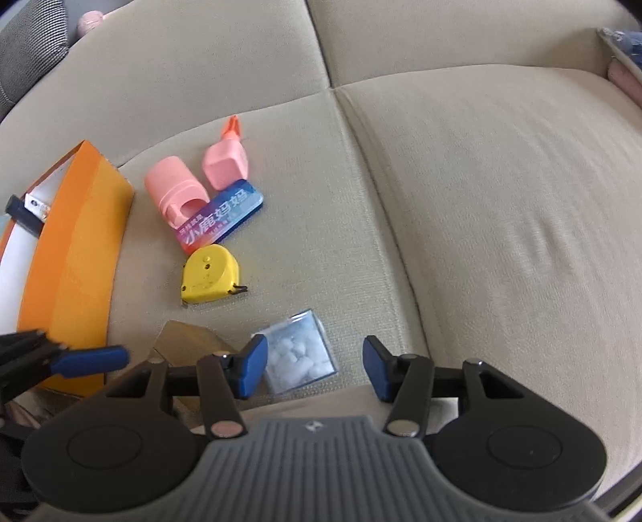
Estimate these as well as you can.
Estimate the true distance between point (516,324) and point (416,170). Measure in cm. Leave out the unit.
14.1

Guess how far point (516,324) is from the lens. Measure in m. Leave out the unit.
0.146

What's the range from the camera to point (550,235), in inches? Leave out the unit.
6.4

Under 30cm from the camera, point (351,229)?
Yes.

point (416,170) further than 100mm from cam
Yes.

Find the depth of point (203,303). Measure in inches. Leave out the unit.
8.7

